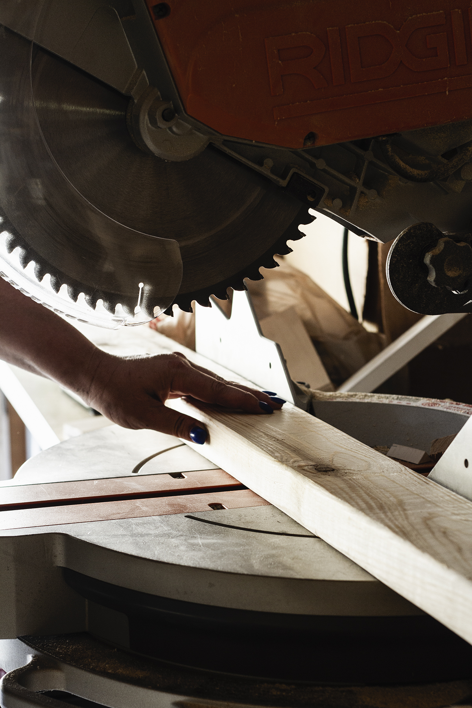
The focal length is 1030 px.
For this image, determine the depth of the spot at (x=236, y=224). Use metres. 0.899 metres
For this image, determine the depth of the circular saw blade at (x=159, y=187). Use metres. 0.862 metres
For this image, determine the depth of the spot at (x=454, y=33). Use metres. 0.824 metres
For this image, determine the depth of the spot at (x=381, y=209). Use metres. 0.891 metres
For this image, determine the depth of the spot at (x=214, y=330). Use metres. 1.286 metres
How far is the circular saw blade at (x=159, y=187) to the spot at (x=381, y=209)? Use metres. 0.193 metres
